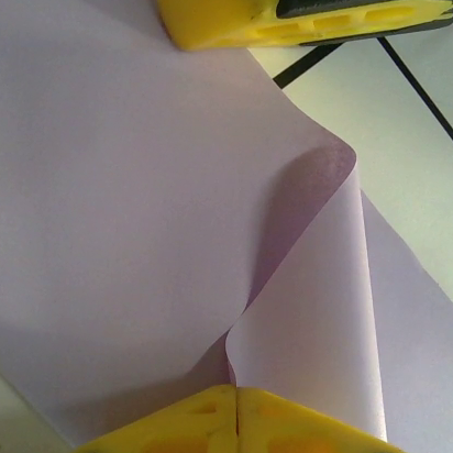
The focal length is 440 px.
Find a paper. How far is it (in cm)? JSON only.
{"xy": [79, 173], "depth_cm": 9.5}
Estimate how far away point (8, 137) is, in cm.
9.0
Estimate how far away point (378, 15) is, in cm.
8.7
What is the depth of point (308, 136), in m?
0.123
